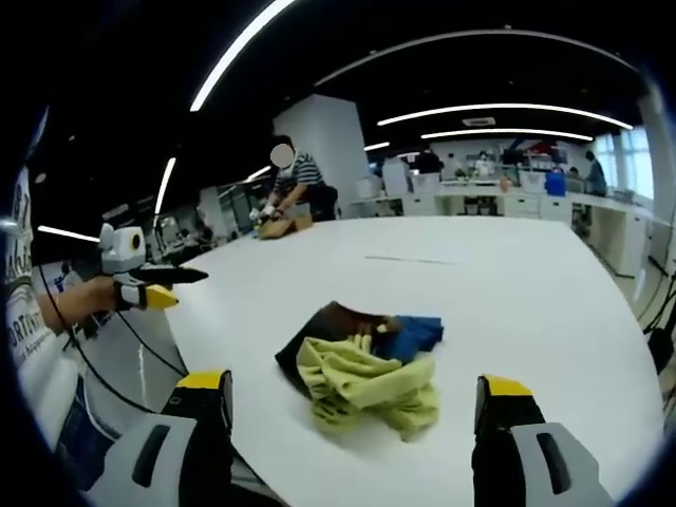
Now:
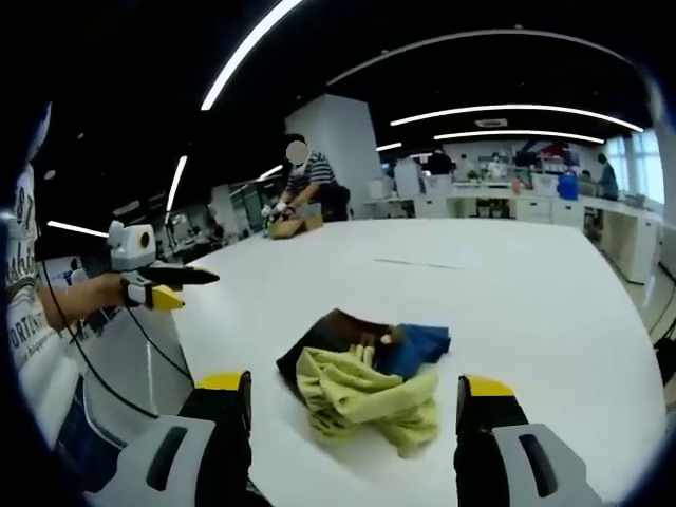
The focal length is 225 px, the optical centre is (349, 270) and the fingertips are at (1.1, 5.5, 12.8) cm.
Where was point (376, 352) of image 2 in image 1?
[373, 340]
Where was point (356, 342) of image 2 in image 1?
[354, 332]
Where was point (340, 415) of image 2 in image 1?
[344, 400]
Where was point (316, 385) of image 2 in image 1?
[318, 373]
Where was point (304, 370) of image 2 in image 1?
[305, 360]
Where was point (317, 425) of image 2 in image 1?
[320, 413]
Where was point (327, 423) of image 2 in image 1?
[331, 410]
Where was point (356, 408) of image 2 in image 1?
[359, 392]
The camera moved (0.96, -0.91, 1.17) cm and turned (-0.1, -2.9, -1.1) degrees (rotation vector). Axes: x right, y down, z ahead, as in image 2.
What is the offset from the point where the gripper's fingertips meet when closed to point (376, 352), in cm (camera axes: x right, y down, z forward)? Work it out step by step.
In image 1: (373, 340)
Lens distortion: too large to triangulate
Estimated depth ≈ 23.0 cm
Right of the camera ≈ 2.9 cm
Down from the camera ≈ 8.8 cm
Offset = (right, down, depth) − fingertips = (2.9, 8.8, 23.0) − (1.1, 5.5, 12.8) = (1.8, 3.3, 10.2) cm
Would closing now pinch that exact spot? no
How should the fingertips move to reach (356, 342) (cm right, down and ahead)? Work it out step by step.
In image 1: (354, 332)
Lens distortion: too large to triangulate
Estimated depth ≈ 25.1 cm
Right of the camera ≈ 0.8 cm
Down from the camera ≈ 8.3 cm
Offset = (right, down, depth) − fingertips = (0.8, 8.3, 25.1) − (1.1, 5.5, 12.8) = (-0.3, 2.8, 12.3) cm
Would closing now pinch that exact spot? no
